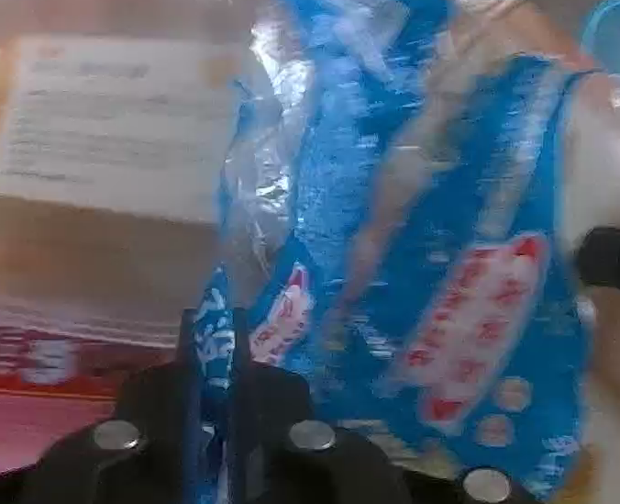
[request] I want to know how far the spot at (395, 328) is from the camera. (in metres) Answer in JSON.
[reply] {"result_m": 0.204}
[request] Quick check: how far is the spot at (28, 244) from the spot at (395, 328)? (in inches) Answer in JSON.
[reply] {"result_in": 5.7}
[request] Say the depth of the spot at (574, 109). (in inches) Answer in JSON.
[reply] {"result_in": 9.0}
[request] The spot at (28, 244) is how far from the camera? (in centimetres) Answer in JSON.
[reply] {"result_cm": 20.1}
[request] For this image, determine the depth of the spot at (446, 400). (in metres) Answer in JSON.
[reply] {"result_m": 0.198}
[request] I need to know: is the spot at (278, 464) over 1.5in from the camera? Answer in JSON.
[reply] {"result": true}
